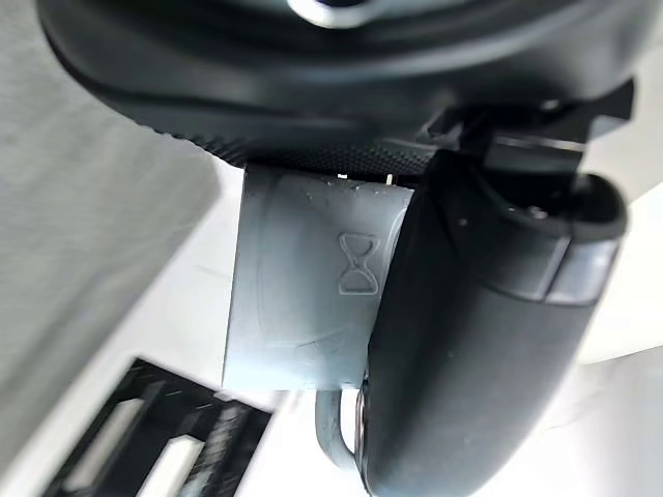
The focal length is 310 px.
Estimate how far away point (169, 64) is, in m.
0.04
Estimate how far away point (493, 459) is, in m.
0.06
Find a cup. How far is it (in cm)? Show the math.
Position in the image: (301, 300)
Edge pixels: (305, 387), (329, 176)
Size in the image = √((329 − 305)² + (387 − 176)²) = 212 px
Physical size ≈ 5.9 cm
Distance from the camera = focal length × physical size ÷ size in the image = 310 × 5.9 ÷ 212 = 8.6 cm
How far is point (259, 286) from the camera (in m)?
0.08
